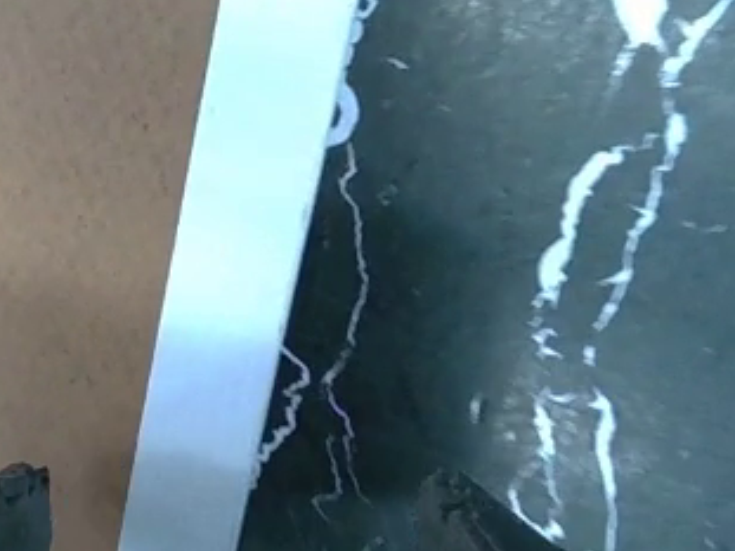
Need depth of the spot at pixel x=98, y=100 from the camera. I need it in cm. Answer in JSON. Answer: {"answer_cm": 14.8}
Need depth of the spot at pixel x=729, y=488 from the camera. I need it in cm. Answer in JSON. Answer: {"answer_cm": 18.0}
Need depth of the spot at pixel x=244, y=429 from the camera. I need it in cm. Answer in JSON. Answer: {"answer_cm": 16.3}
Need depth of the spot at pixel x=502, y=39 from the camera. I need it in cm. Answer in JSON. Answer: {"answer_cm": 16.3}
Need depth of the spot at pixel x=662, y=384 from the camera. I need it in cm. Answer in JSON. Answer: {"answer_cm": 17.5}
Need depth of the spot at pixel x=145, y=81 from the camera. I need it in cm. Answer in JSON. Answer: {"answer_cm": 14.8}
